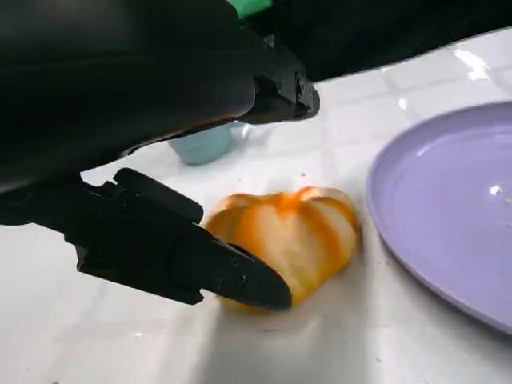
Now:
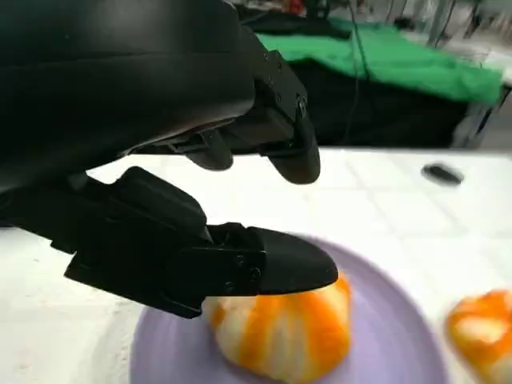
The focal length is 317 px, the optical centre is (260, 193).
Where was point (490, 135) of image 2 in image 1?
out of view
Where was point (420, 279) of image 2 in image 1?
out of view
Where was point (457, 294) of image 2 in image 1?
out of view
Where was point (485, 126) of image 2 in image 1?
out of view
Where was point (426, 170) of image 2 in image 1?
out of view
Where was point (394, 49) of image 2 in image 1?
out of view
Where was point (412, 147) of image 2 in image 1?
out of view
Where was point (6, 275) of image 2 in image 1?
[221, 193]
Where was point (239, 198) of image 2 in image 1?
[417, 98]
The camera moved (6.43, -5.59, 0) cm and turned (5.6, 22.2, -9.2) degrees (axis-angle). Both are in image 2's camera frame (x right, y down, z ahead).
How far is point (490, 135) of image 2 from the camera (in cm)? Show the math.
Match in image 1: out of view, so can't triangulate
Depth by eye ~ 76.4 cm
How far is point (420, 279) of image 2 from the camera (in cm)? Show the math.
Match in image 1: out of view, so can't triangulate
Depth by eye ~ 29.2 cm
